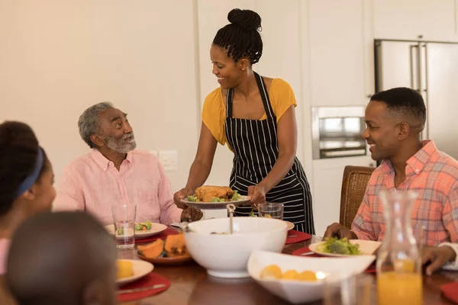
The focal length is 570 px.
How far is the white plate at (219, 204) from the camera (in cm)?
205.7
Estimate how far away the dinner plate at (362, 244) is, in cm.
160.8
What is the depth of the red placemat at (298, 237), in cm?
190.9
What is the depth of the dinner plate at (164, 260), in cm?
160.1
